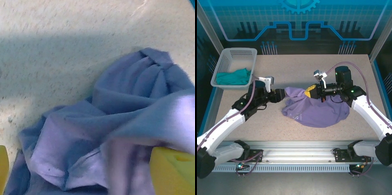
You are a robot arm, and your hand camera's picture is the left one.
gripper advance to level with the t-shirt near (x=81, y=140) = 10.8 cm
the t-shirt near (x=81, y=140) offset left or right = 0.3 cm to the right
